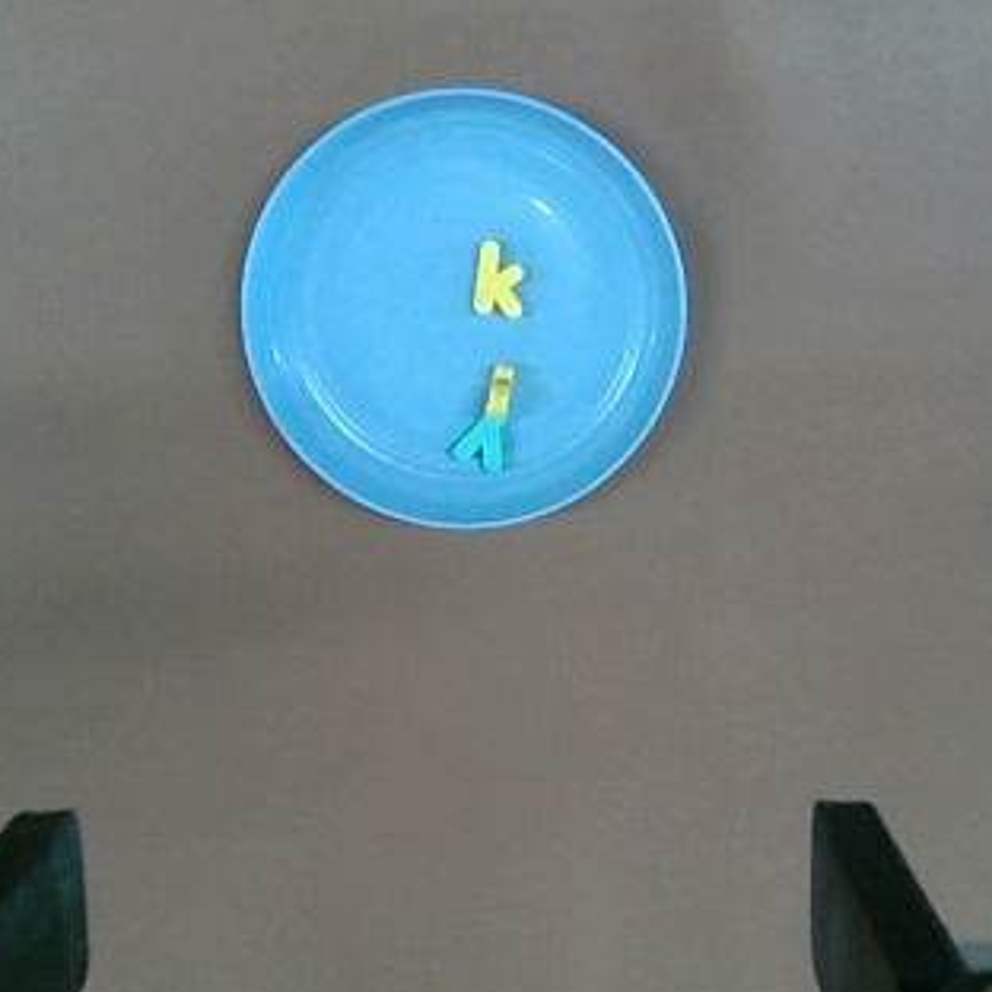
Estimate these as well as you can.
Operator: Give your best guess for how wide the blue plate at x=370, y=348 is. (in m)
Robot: 0.197 meters
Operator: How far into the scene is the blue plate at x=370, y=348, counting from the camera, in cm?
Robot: 57.0 centimeters
